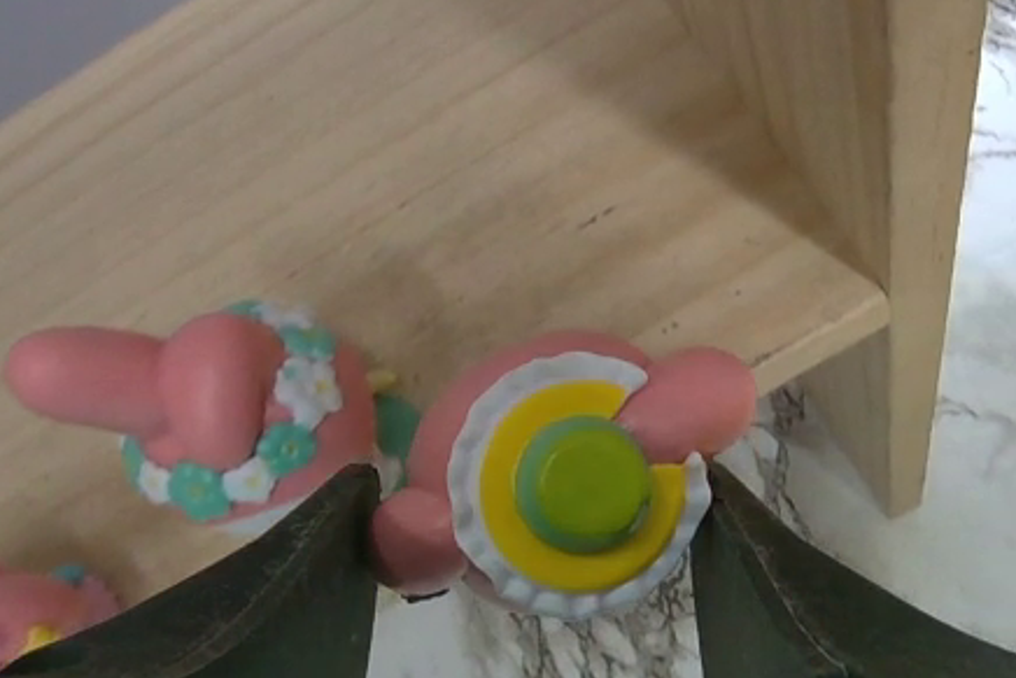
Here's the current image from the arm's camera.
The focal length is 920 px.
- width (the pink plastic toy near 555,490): 4.0 cm
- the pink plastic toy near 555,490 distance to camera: 10.9 cm
